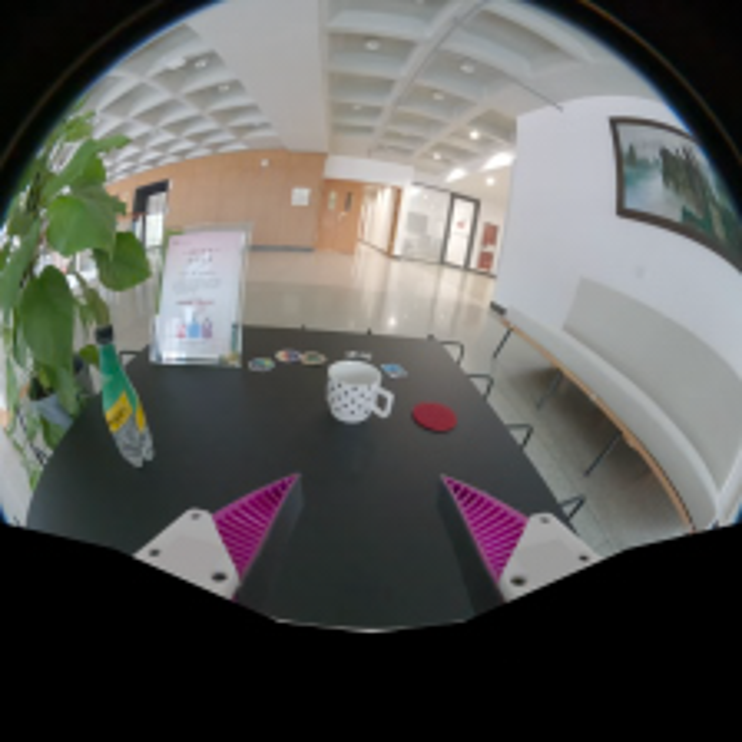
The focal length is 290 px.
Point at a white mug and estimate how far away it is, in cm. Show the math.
Pixel: (356, 392)
Edges: (326, 390), (389, 390)
Size in pixels = 389 - 326 = 63 px
Physical size: about 10.5 cm
Distance = focal length * physical size / size in pixels = 290 * 10.5 / 63 = 48.3 cm
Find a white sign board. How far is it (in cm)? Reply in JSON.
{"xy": [203, 299], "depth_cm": 56.8}
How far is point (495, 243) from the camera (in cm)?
766.7
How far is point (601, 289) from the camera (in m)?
1.50
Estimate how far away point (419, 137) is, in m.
4.67
